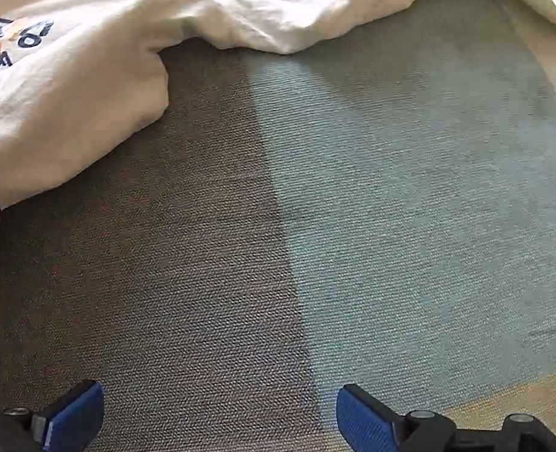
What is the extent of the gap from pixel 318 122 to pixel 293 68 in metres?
0.037

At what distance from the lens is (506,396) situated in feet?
0.578

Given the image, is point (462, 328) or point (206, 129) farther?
point (206, 129)

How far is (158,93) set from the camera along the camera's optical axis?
22.3 cm

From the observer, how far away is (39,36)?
0.244 m

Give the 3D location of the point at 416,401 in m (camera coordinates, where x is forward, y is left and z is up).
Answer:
(0.178, -0.061, -0.073)

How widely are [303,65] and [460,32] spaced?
0.337ft

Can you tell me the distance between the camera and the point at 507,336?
0.185 metres

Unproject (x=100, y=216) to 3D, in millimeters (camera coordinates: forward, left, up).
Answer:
(209, 86, 6)

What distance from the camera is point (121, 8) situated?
0.666ft

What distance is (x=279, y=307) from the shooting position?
0.193m

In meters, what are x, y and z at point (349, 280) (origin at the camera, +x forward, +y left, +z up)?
(0.196, -0.032, -0.024)

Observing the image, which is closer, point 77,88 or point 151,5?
point 77,88

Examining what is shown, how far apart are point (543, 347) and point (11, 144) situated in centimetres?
25.5

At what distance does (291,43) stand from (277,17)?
17 mm

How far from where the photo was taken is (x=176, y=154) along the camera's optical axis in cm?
21.9

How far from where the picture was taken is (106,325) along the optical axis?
7.52 inches

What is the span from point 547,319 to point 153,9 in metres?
0.248

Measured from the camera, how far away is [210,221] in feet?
0.679

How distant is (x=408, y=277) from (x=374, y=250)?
1.9 cm

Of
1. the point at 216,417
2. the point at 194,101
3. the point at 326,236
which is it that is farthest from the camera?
the point at 194,101

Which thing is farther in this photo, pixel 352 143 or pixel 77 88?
pixel 352 143

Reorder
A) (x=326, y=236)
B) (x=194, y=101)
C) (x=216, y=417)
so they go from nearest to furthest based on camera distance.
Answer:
(x=216, y=417) < (x=326, y=236) < (x=194, y=101)
